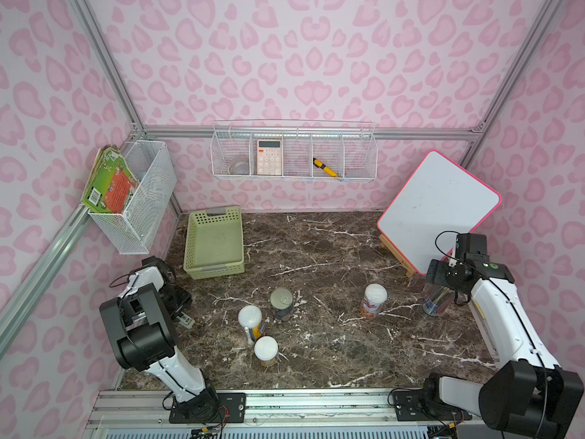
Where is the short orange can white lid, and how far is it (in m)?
(266, 347), 0.787 m
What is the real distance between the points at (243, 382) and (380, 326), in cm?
46.1
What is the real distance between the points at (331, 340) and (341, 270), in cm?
26.8
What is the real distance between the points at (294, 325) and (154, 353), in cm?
49.2
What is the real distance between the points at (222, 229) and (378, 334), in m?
0.735
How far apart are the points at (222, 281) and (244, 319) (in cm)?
27.5
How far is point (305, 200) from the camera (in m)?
1.233
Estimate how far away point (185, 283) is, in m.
1.005
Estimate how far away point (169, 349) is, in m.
0.495
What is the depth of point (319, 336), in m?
0.876
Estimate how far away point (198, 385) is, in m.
0.628
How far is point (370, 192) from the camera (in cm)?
120.2
